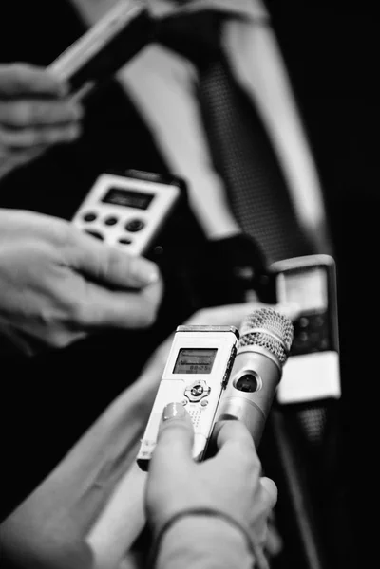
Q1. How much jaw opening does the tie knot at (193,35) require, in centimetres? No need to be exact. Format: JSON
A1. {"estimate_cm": 5}

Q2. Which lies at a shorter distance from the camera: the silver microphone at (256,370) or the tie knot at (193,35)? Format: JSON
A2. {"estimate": "silver microphone"}

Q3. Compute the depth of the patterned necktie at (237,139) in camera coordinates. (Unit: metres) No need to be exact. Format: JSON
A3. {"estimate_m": 1.05}

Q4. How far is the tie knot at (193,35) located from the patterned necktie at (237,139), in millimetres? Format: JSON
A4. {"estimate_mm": 120}

